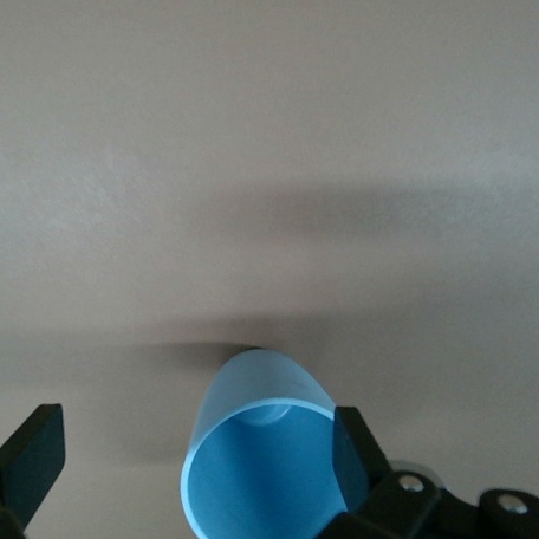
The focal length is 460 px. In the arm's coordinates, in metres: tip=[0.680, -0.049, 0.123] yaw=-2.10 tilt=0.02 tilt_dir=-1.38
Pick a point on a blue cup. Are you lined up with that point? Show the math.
Blue cup: at (253, 467)
Going straight down, the gripper lands at: (207, 352)
Error right in the image ≈ 0.023 m
Error up in the image ≈ -0.050 m
Image right, in the arm's axes = (cos(yaw), sin(yaw)) = (cos(-2.10), sin(-2.10)) = (-0.505, -0.863)
Image up, in the arm's axes = (-sin(yaw), cos(yaw)) = (0.863, -0.505)
Move = error right * image right + error up * image up = 0.023 * (-0.505, -0.863) + (-0.050) * (0.863, -0.505) = (-0.055, 0.005) m
Goal = tip + move = (0.680, -0.049) + (-0.055, 0.005) = (0.625, -0.044) m
Distance to move = sqrt((-0.055)^2 + 0.005^2) = 0.055 m
Lined up (within 0.02 m)? 0.055 >= 0.02, so no
